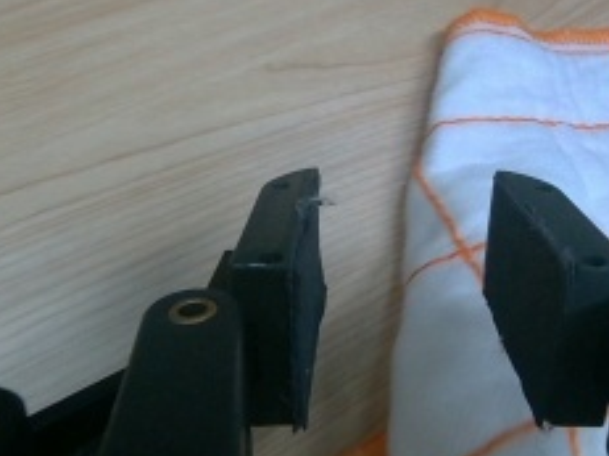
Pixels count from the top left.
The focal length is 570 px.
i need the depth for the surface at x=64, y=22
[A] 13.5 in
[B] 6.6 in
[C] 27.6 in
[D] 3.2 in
B
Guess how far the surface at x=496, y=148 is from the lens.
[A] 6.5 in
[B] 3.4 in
A
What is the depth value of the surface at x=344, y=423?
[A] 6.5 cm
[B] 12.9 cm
B
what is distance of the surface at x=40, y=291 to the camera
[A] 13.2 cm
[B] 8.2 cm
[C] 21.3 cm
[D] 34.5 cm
A
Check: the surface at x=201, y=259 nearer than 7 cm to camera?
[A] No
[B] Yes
A
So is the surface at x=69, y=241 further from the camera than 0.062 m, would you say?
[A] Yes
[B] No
A
